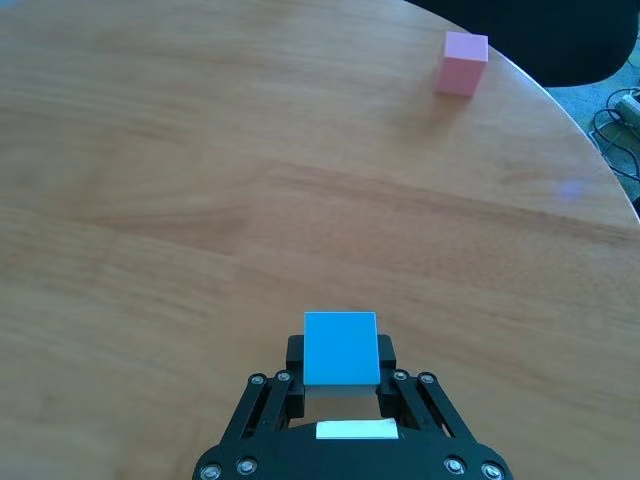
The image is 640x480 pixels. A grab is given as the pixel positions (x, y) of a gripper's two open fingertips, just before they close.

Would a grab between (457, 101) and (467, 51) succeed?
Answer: Yes

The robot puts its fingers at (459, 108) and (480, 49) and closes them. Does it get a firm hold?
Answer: Yes

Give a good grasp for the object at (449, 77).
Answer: [[420, 69], [491, 78]]

